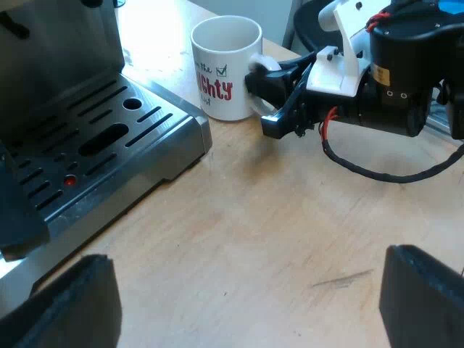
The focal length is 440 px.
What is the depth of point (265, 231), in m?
0.440
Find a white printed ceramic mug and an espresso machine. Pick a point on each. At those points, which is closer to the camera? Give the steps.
White printed ceramic mug: pixel (226, 41), depth: about 53.6 cm
Espresso machine: pixel (92, 138), depth: about 41.2 cm
Depths: 41.2 < 53.6
Answer: espresso machine
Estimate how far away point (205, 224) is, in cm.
43.5
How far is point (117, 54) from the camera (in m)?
0.480
